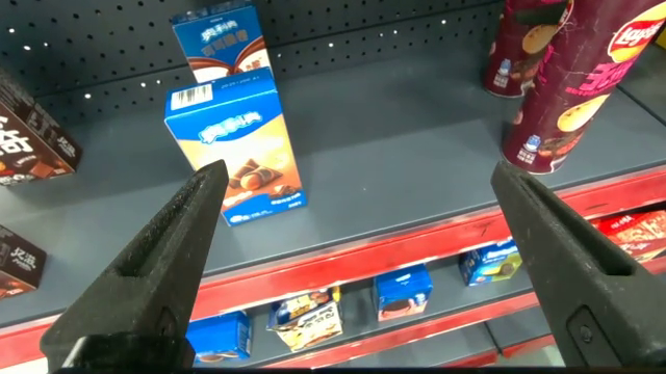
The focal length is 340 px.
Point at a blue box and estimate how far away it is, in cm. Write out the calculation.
Pixel: (219, 30)
Edge pixels: (184, 51), (260, 31)
Apparent span = sqrt((260 - 184)**2 + (51 - 31)**2) = 79 px
Physical span ~ 8.3 cm
Distance from the camera = focal length * physical span / apparent span = 340 * 8.3 / 79 = 35.7 cm
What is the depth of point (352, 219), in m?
0.36
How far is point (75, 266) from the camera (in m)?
0.35
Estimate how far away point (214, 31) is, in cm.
35.1
